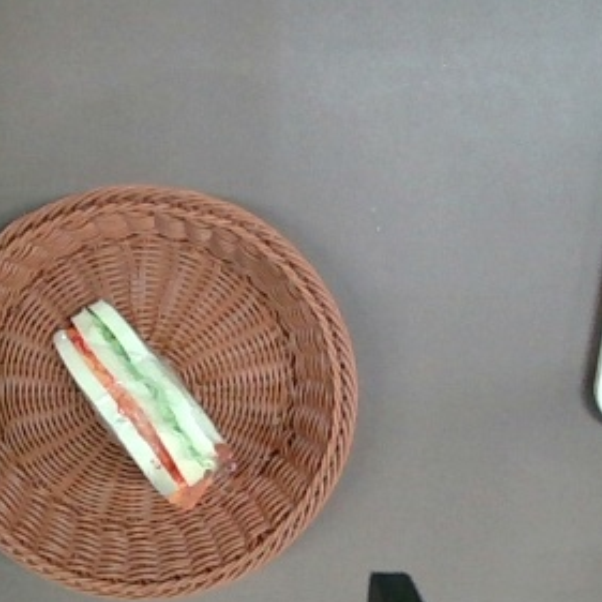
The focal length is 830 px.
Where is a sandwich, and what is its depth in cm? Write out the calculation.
Pixel: (136, 393)
Endpoints: (109, 428), (178, 377)
Size in the image = sqrt((178 - 109)**2 + (428 - 377)**2) = 86 px
Physical size ~ 5.4 cm
Distance = focal length * physical size / size in the image = 830 * 5.4 / 86 = 52.1 cm
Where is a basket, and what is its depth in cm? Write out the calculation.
Pixel: (213, 286)
Endpoints: (142, 187), (142, 598)
Size in the image = 598 - 187 = 411 px
Physical size ~ 29.1 cm
Distance = focal length * physical size / size in the image = 830 * 29.1 / 411 = 58.8 cm
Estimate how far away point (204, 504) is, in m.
0.625
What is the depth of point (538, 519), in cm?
65.1
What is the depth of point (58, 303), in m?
0.589
